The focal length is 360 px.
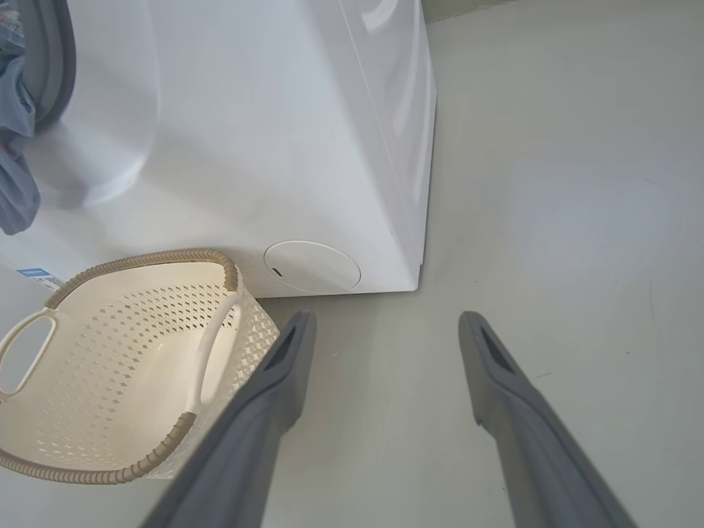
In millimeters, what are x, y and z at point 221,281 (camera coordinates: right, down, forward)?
(-147, 20, 415)

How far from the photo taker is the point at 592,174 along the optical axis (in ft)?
1.389

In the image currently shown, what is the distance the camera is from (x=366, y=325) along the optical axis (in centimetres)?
42.6

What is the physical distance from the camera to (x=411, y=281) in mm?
389

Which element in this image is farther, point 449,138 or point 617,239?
point 449,138

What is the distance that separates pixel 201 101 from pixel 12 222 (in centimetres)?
25.2

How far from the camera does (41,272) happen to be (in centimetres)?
51.3

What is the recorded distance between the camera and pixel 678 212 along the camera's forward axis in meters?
0.357

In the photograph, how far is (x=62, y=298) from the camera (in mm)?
443

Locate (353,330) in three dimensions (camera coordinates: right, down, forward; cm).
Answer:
(0.2, 7.9, 42.8)

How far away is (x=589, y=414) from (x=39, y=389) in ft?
1.884

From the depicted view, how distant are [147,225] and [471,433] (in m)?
0.376

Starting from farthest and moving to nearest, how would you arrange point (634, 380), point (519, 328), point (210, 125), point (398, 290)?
1. point (398, 290)
2. point (519, 328)
3. point (634, 380)
4. point (210, 125)

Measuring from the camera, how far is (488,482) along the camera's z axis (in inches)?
11.60

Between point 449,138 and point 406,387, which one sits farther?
point 449,138

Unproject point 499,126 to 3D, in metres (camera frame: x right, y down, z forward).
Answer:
(0.224, -0.209, 0.527)

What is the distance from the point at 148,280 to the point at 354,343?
0.263 meters

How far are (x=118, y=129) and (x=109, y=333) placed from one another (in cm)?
31.5

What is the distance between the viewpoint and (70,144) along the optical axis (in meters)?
0.319

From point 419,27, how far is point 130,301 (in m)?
0.519

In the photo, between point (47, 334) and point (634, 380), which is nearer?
point (634, 380)

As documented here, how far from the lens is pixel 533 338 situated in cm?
34.6

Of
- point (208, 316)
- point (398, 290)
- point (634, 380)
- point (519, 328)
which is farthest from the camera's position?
point (208, 316)
